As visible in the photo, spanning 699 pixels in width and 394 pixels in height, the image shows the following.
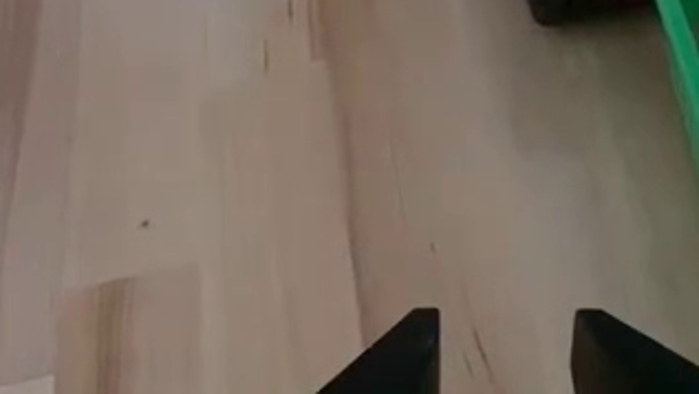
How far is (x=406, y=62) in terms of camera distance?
23.9 centimetres

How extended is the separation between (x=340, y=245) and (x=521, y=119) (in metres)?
0.07

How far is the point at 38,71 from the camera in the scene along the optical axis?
285 millimetres

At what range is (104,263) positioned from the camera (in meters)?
0.23

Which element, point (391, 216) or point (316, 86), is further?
point (316, 86)

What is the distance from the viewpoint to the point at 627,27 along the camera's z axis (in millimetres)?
222

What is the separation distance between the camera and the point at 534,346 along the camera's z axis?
0.18 meters

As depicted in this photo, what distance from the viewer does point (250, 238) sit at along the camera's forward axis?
223 millimetres

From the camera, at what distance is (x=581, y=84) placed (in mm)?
216

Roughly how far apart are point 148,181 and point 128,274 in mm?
33

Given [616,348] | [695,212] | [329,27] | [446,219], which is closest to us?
[616,348]

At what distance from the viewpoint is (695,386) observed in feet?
0.24

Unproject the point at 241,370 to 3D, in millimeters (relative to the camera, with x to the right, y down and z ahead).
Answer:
(-29, 49, 203)

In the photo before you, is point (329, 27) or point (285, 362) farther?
point (329, 27)

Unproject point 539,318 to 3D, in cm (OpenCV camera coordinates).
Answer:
(5.1, 3.3, 18.6)

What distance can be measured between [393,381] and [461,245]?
0.418 ft

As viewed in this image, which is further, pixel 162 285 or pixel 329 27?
pixel 329 27

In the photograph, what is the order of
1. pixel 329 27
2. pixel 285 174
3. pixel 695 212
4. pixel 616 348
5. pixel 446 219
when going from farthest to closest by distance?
pixel 329 27 > pixel 285 174 > pixel 446 219 > pixel 695 212 > pixel 616 348

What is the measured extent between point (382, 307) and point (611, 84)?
3.86 inches

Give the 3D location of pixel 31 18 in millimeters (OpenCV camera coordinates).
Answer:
(-123, -70, 301)

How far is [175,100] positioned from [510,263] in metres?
0.13

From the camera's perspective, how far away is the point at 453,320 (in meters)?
0.19

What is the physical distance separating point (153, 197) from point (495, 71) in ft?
0.39
